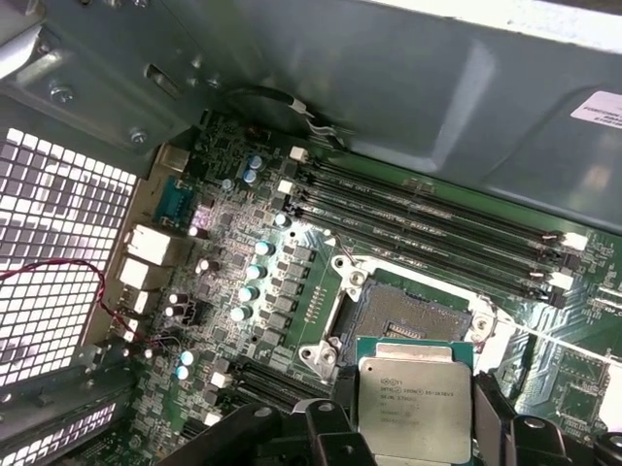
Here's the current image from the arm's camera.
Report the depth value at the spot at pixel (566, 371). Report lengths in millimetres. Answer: 201 millimetres
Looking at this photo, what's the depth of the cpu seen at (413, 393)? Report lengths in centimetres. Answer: 14.9 centimetres
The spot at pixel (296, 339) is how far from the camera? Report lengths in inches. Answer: 9.0 inches
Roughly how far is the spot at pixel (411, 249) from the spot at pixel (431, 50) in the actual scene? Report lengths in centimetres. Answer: 12.8 centimetres
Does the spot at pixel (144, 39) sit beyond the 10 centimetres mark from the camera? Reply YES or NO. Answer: YES
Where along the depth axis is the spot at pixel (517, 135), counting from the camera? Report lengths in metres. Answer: 0.140 metres
